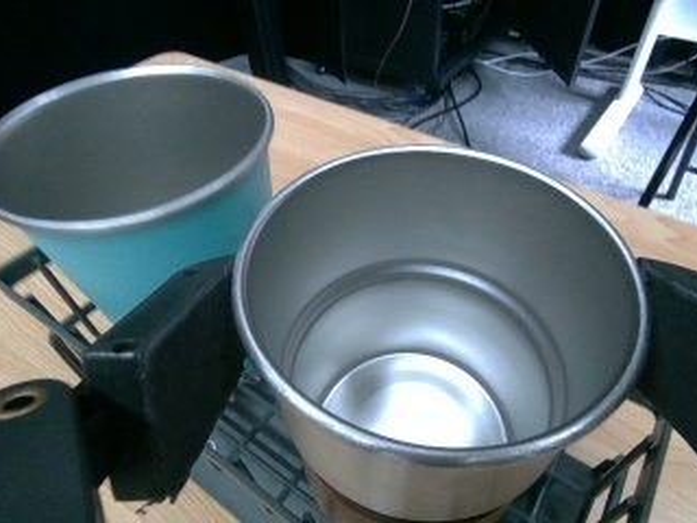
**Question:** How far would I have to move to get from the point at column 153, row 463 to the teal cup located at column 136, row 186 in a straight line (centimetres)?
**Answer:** 15.0 centimeters

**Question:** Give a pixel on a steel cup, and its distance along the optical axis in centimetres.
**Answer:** column 436, row 327, 14.2 centimeters

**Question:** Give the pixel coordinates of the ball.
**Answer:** ball not found

